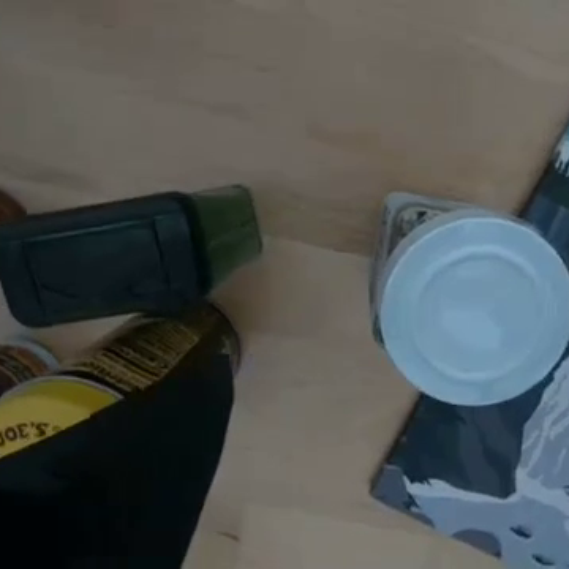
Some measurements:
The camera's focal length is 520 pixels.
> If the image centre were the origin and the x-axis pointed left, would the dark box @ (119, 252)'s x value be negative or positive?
positive
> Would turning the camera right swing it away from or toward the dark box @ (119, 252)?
away from
